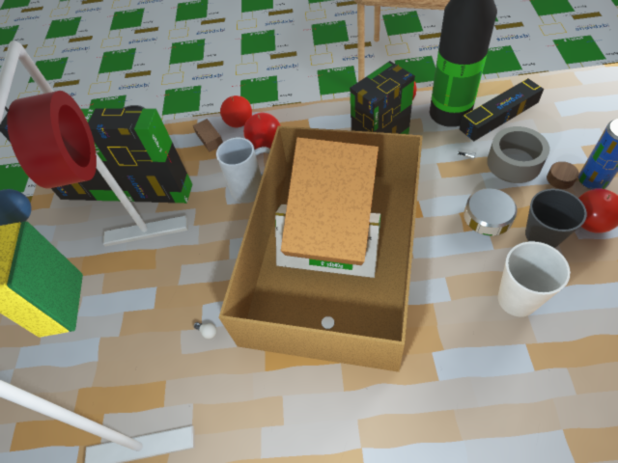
How far from the camera would you say the box located at [208, 135] is, in cm?
Roughly 101.2 centimetres
Tell me by how much the spot at pixel [422, 7] is farther from the camera than the cup located at [532, 274]. In cm, please.
Roughly 101.3 centimetres
From the box located at [208, 135], how far is the cup located at [532, 274], in cm?
Roughly 68.0 centimetres
Check whether the distance from the camera to the spot at pixel [390, 176] exceeds 230 centimetres. True or false?
False
The spot at pixel [557, 166] — depth, in cm?
Roughly 88.2 centimetres
Estimate how far from the lens the spot at pixel [523, 64] is. In cm, please.
Roughly 218.7 centimetres
which is nearer, the spot at pixel [494, 159] or the spot at pixel [538, 252]
The spot at pixel [538, 252]
Find the real distance, not the image one, between the spot at pixel [523, 64] and the spot at pixel [538, 252]. In cm, please.
Roughly 179.4 centimetres
